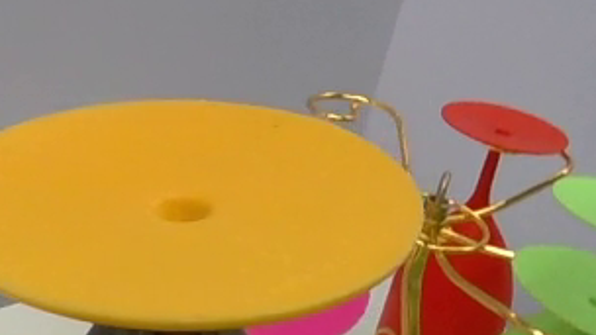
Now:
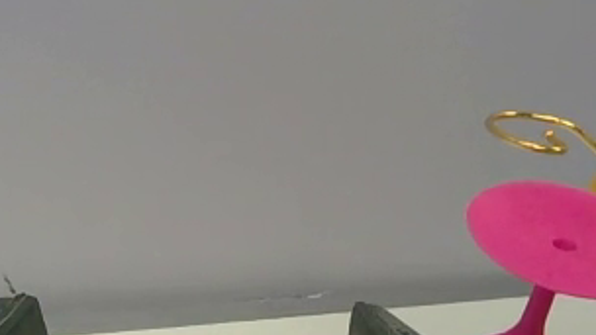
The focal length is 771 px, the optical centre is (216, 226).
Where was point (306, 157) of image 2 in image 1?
hidden
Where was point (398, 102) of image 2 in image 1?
[114, 66]
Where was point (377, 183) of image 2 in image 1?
hidden
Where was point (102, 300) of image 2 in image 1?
out of view
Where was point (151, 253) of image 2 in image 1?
out of view
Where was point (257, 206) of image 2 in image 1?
out of view
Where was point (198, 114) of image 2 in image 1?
out of view
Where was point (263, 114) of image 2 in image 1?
out of view
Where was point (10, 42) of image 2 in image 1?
out of view
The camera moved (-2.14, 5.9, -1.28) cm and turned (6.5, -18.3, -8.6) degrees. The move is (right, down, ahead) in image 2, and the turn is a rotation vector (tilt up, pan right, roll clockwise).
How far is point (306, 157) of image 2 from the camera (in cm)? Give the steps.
Match in image 1: hidden, so can't triangulate
Estimated depth: about 77.3 cm
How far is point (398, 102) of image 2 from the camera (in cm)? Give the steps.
Match in image 1: (114, 66)
Lens distortion: small
Without the rotation = (114, 66) rotated by (-6.5, 18.3, 8.6) degrees = (380, 160)
Disparity in y = 160 - 102 = 58 px
Pixels from centre = 160 - 226 = -66 px
Depth = (focal length * move down - pixels from centre * move ahead) / disparity = (771 * 5.9 - (-66) * (-1.28)) / 58 = (4548.9 - 84.48) / 58 = 4464.42 / 58 = 77.0 cm
